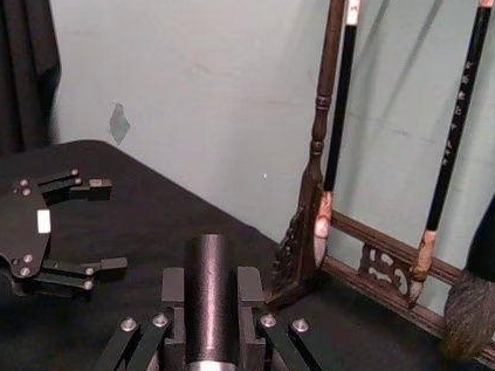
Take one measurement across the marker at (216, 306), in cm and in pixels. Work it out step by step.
Actual size ≈ 1.7 cm
Endpoints: (184, 306), (239, 306)
Apparent size = 239 − 184 = 55 px
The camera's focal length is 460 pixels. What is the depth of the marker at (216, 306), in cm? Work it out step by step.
Distance from the camera = focal length × actual size ÷ apparent size = 460 × 1.7 ÷ 55 = 14.2 cm
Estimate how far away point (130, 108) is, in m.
0.761
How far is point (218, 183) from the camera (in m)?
0.620
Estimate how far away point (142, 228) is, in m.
0.565
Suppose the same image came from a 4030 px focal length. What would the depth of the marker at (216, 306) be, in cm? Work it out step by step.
Distance from the camera = focal length × actual size ÷ apparent size = 4030 × 1.7 ÷ 55 = 124.6 cm
